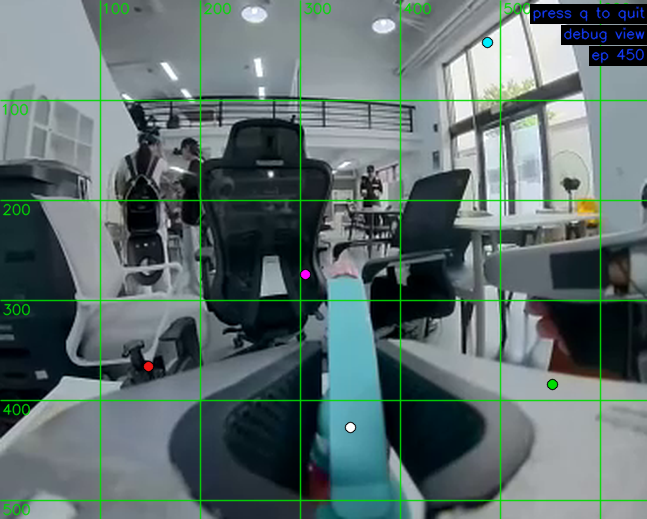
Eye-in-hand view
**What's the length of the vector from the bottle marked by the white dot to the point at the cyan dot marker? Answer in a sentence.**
A string stretched from the bottle marked by the white dot to the point at the cyan dot marker would measure 19.5 feet.

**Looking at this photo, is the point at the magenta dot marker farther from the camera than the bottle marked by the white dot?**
yes

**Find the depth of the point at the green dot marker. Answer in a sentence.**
The depth of the point at the green dot marker is 0.2 feet.

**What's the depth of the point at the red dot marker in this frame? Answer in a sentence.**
In this image, the depth of the point at the red dot marker is roughly 1.4 feet.

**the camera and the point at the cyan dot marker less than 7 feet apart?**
no

